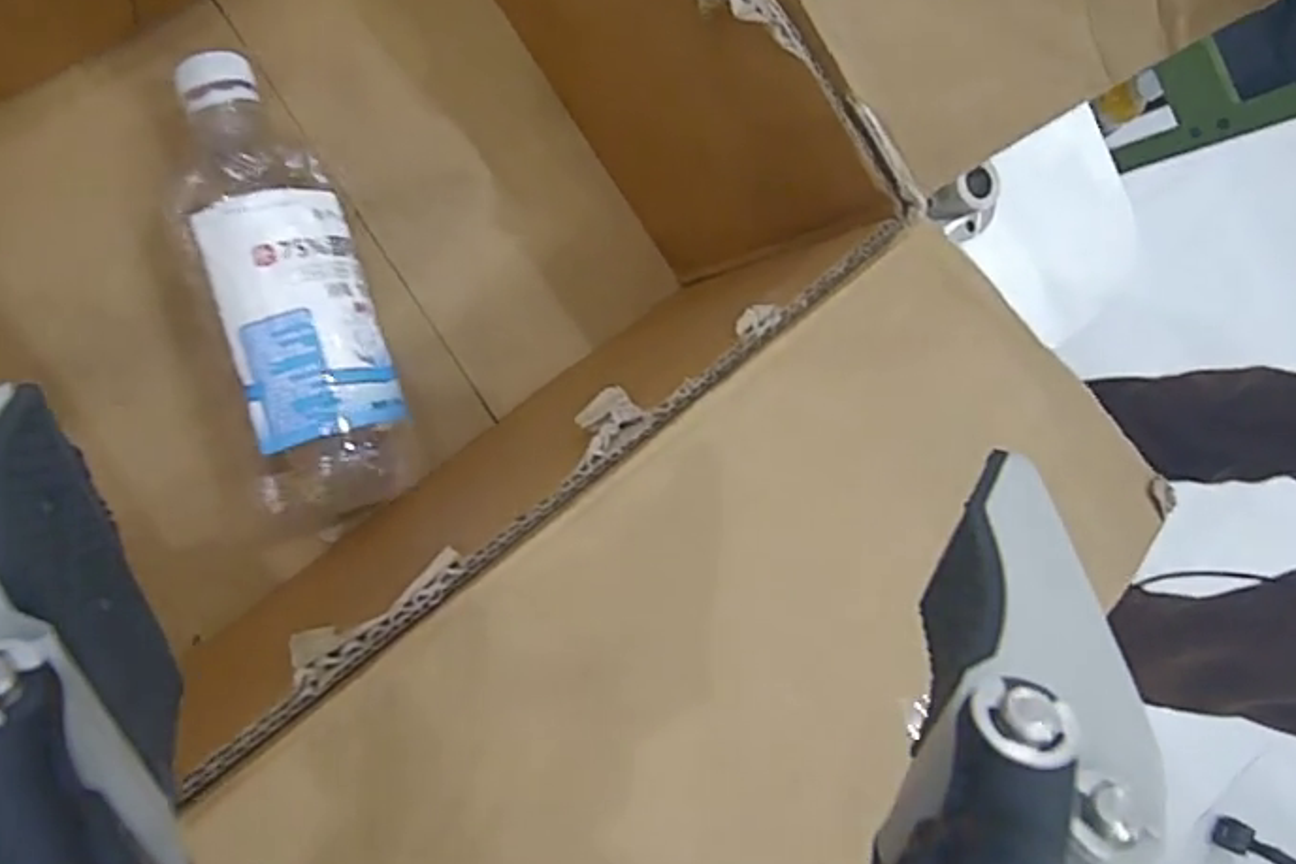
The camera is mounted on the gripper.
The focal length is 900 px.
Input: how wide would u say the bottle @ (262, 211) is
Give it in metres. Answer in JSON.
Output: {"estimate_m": 0.055}
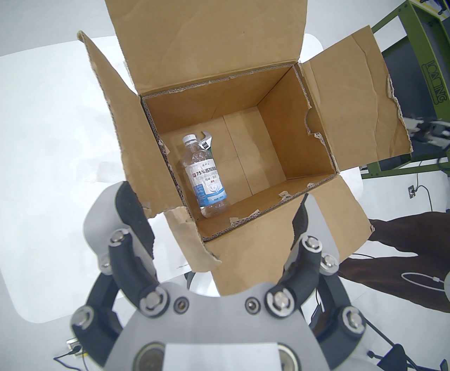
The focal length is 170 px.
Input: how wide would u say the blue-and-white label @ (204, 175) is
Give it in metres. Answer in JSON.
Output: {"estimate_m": 0.060}
